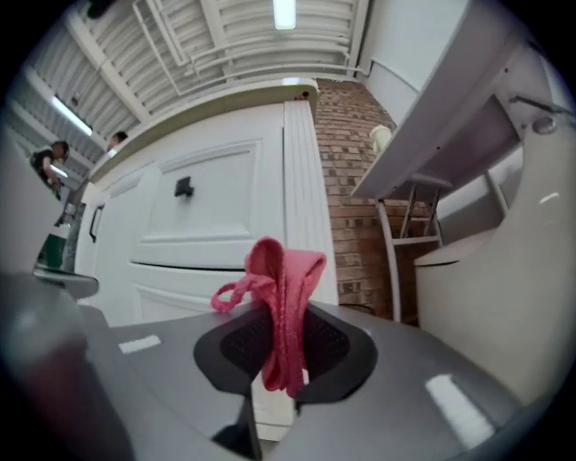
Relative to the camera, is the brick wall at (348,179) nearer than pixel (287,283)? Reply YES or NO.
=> NO
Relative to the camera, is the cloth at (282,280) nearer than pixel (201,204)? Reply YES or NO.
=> YES
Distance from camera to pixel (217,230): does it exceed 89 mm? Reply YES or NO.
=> YES
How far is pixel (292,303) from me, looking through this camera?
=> 9.1 cm
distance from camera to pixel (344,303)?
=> 53.9 cm
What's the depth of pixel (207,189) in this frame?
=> 18.3 cm
